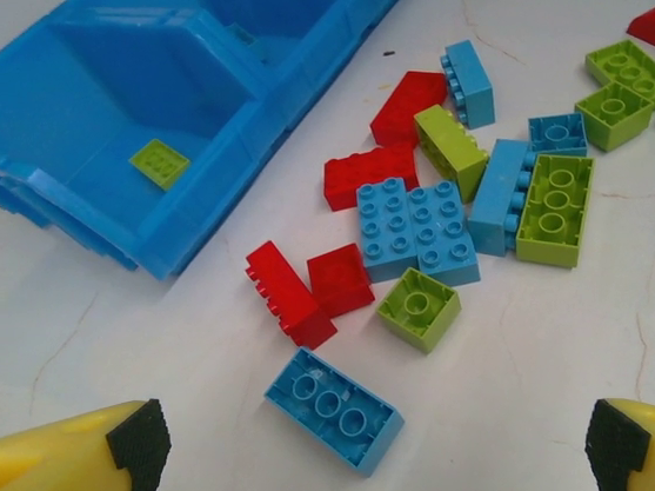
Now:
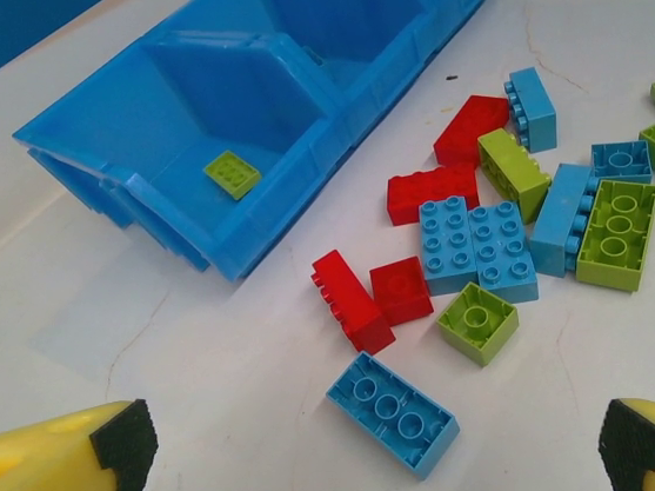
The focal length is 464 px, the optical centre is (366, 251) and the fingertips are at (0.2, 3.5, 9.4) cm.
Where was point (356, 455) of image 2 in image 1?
[299, 455]
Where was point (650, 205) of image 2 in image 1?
[587, 178]
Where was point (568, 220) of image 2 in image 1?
[506, 198]
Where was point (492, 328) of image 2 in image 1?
[434, 313]
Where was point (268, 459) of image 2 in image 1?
[207, 467]
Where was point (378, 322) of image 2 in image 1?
[317, 314]
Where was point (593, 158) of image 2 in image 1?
[530, 132]
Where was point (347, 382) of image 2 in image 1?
[286, 380]
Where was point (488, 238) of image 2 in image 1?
[427, 220]
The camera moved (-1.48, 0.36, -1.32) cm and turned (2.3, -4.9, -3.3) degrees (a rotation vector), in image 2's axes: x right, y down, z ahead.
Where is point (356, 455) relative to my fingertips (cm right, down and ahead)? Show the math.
Same point in image 1: (299, 455)
Lens distortion: small
With the camera's turn undone = (299, 455) rotated by (-2.3, 4.9, 3.3) degrees = (326, 472)
Shift in x = 326 - 356 = -30 px
Pixels from centre = 326 - 366 = -40 px
Depth = (focal length * move right - pixels from centre * move ahead) / shift = (464 * (-1.48) - (-40) * (-1.32)) / (-30) = (-686.72 - 52.8) / (-30) = -739.52 / (-30) = 24.7 cm
Right of the camera = (x - centre x) * depth / focal length = (356 - 366) * 24.7 / 464 = -0.5 cm
Down from the camera = (y - centre y) * depth / focal length = (455 - 251) * 24.7 / 464 = 10.9 cm
Offset = (right, down, depth) - fingertips = (-0.5, 10.9, 24.7) - (0.2, 3.5, 9.4) = (-0.7, 7.4, 15.3) cm
Would the fingertips close on that exact spot? no
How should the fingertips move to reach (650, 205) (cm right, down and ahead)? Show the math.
Same point in image 1: (587, 178)
Lens distortion: small, but the shift is too small to rely on once the turn is undone
Depth by eye ≈ 26.5 cm
Right of the camera ≈ 16.4 cm
Down from the camera ≈ -2.6 cm
Offset = (right, down, depth) - fingertips = (16.4, -2.6, 26.5) - (0.2, 3.5, 9.4) = (16.2, -6.1, 17.1) cm
Would the fingertips close on that exact spot? no
